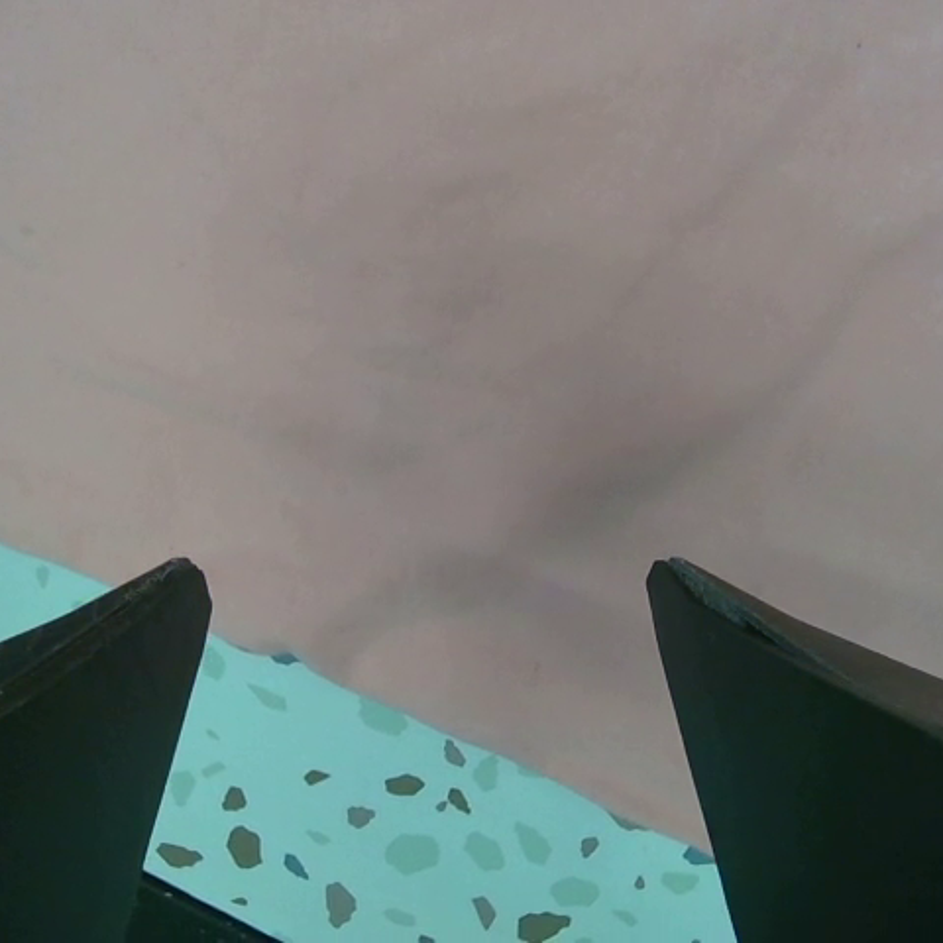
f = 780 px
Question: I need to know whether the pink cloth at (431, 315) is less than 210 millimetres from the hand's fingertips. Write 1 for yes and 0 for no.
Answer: 1

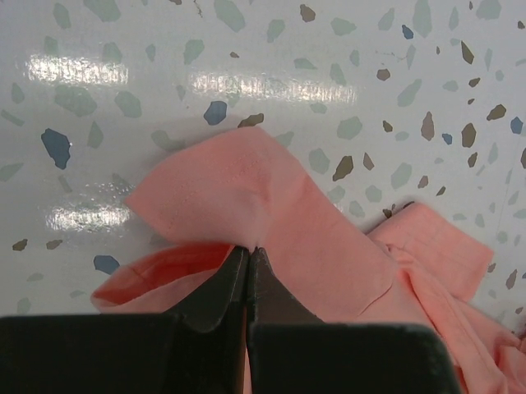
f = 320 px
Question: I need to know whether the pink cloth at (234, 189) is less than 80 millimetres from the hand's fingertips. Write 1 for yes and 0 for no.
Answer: 1

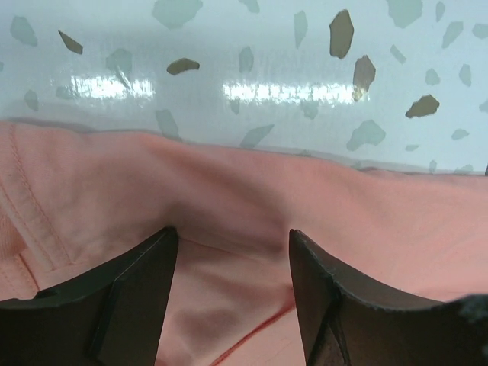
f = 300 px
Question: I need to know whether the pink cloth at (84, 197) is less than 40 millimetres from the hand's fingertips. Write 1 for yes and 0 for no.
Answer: 0

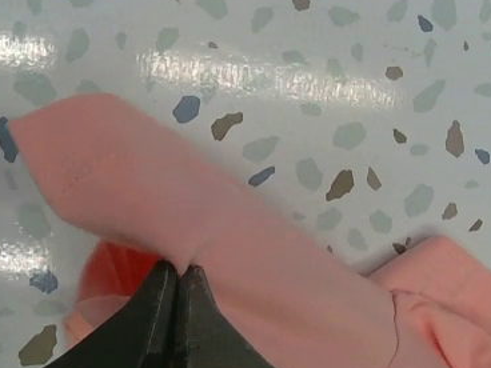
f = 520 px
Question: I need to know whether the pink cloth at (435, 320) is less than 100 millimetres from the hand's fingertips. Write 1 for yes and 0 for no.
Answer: 0

